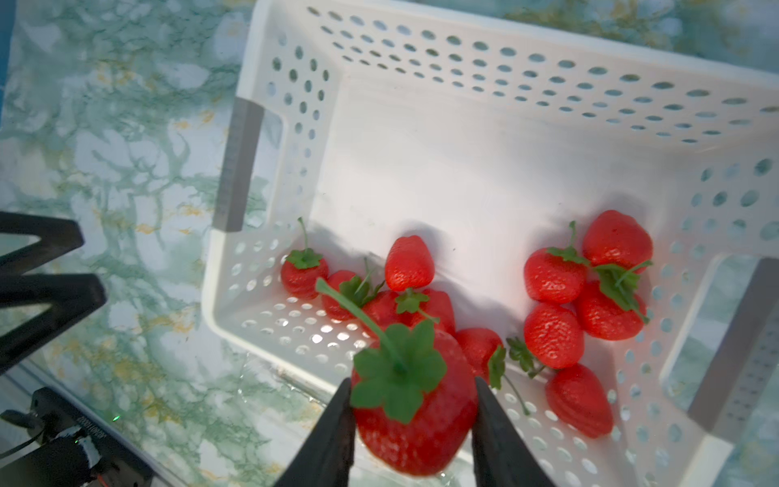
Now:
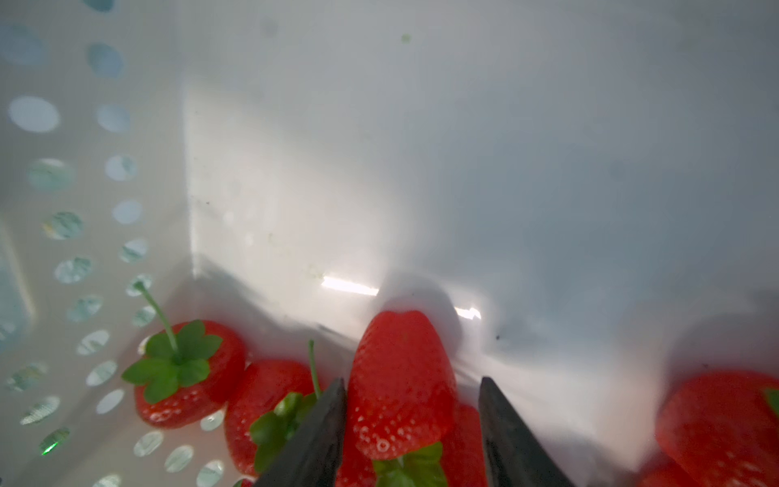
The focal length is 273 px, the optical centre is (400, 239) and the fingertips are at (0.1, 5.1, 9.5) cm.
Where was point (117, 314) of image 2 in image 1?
[283, 235]
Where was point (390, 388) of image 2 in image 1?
[407, 261]
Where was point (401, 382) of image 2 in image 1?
[412, 259]
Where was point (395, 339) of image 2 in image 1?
[408, 245]
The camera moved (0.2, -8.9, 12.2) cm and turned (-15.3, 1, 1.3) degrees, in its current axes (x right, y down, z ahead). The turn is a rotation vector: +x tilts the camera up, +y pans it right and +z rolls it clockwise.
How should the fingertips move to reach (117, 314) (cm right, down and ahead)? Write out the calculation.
Same point in image 1: (283, 235)
Lens distortion: small
Without the rotation = (283, 235) rotated by (15.3, -1, -1.3) degrees = (272, 163)
Disparity in x = 272 - 117 = 155 px
Pixels from centre = 272 - 400 = -128 px
Depth = (focal length * move right - pixels from centre * move ahead) / disparity = (273 * 0.2 - (-128) * 12.2) / 155 = (54.6 - (-1561.6)) / 155 = 1616.2 / 155 = 10.4 cm
Right of the camera ~ -10.9 cm
Down from the camera ~ 2.7 cm
Offset = (right, down, depth) - fingertips = (-10.9, 2.7, 10.4) - (0.1, 5.1, 9.5) = (-11.0, -2.4, 0.9) cm
Between the fingers? no
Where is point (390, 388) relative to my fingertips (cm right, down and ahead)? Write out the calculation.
Same point in image 1: (407, 261)
Lens distortion: small
Without the rotation = (407, 261) rotated by (15.3, -1, -1.3) degrees = (402, 187)
Disparity in y = 187 - 388 = -201 px
Pixels from centre = 187 - 239 = -52 px
Depth = (focal length * move down - pixels from centre * move ahead) / disparity = (273 * (-8.9) - (-52) * 12.2) / (-201) = (-2429.7 - (-634.4)) / (-201) = -1795.3 / (-201) = 8.9 cm
Right of the camera ~ -0.3 cm
Down from the camera ~ 4.6 cm
Offset = (right, down, depth) - fingertips = (-0.3, 4.6, 8.9) - (0.1, 5.1, 9.5) = (-0.4, -0.5, -0.6) cm
Between the fingers? yes
